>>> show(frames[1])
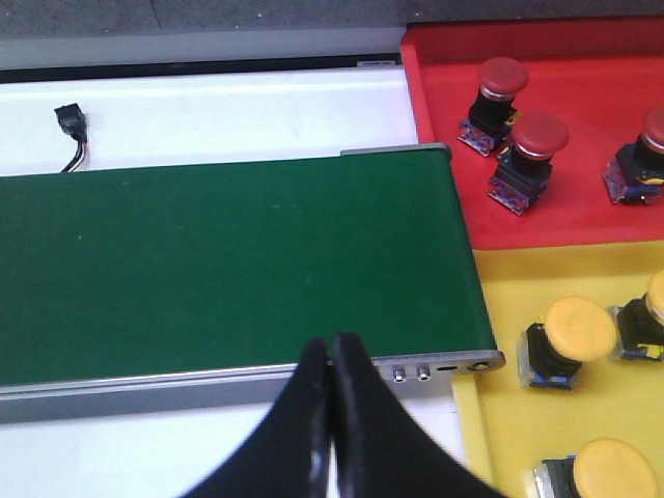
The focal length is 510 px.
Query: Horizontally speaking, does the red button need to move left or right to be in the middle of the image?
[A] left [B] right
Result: A
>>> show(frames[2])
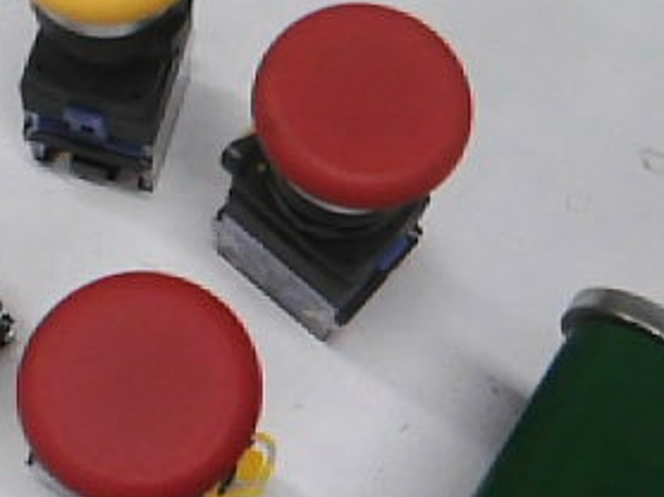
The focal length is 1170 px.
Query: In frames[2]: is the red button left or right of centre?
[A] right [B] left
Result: B
